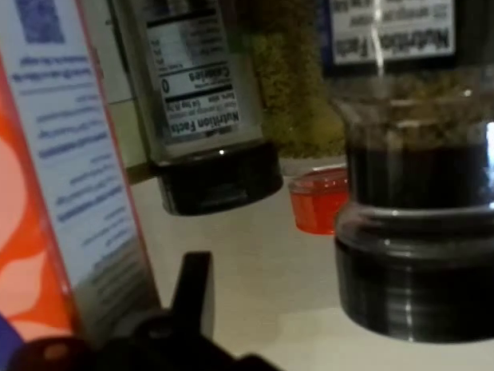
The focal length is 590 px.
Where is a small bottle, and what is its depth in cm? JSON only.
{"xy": [211, 151], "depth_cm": 23.6}
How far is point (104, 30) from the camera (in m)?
0.234
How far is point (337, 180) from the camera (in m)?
0.270
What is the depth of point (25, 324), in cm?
11.6
